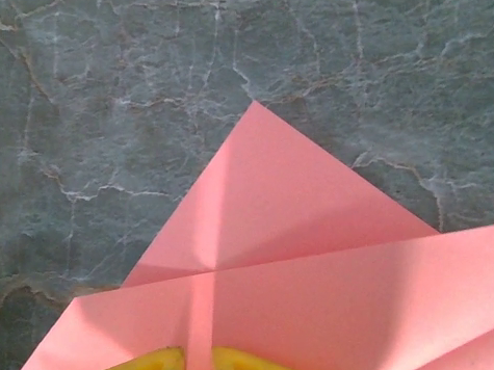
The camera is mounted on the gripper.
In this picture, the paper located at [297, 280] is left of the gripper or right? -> Right.
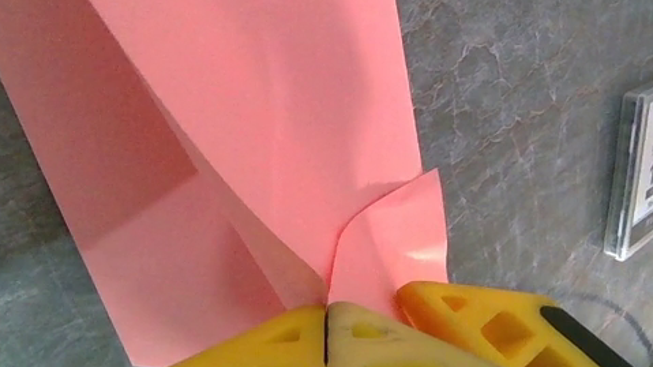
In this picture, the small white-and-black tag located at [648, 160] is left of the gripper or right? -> Right.
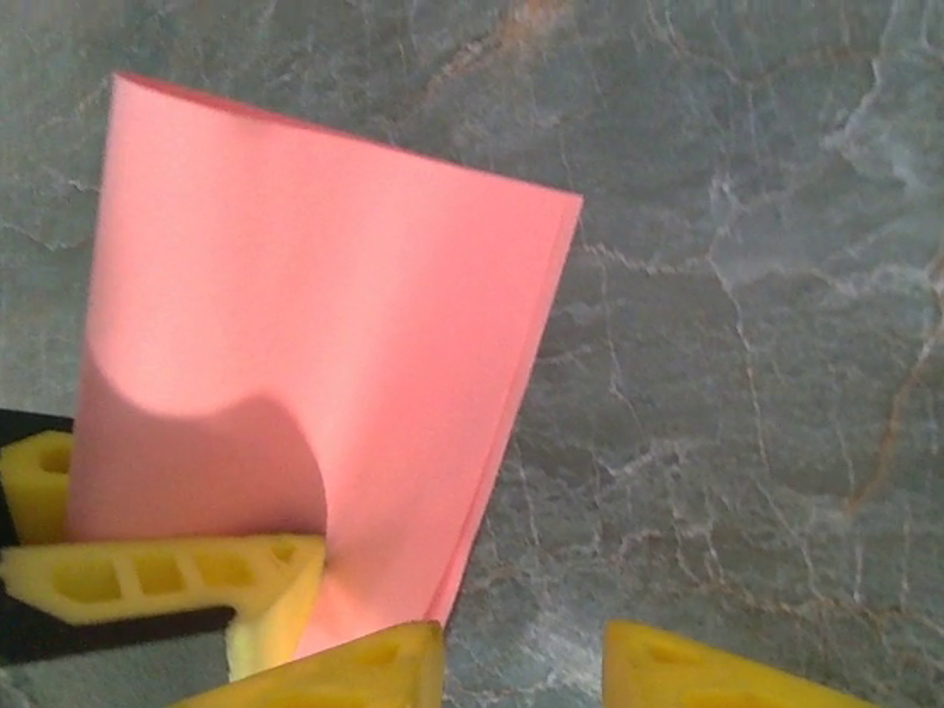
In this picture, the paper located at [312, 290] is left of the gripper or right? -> Left.
